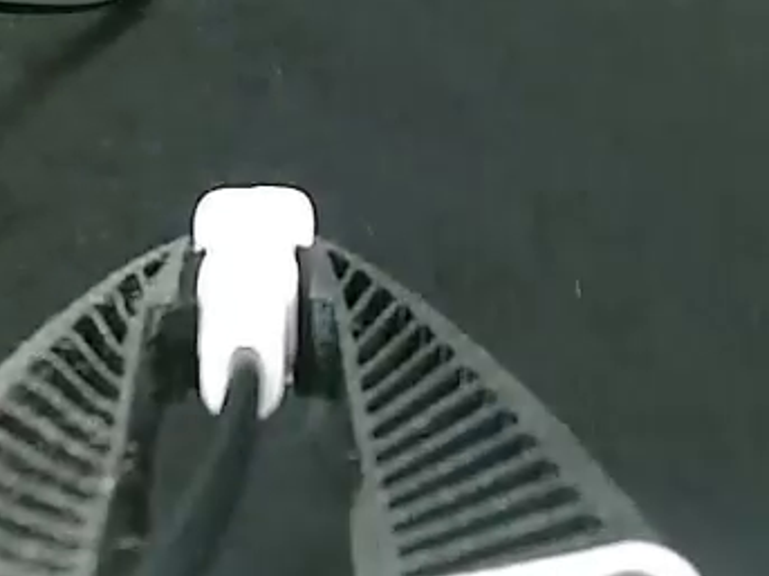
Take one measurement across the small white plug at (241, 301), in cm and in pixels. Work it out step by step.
Real size ≈ 1.2 cm
Edge pixels: (198, 301), (297, 301)
Apparent size = 297 - 198 = 99 px
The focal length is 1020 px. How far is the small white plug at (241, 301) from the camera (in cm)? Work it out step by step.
Distance = focal length × real size / apparent size = 1020 × 1.2 / 99 = 12.4 cm
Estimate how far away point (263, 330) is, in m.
0.121
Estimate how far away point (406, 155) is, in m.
0.222
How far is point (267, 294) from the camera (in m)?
0.125
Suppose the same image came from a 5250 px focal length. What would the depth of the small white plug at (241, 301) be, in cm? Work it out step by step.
Distance = focal length × real size / apparent size = 5250 × 1.2 / 99 = 63.6 cm
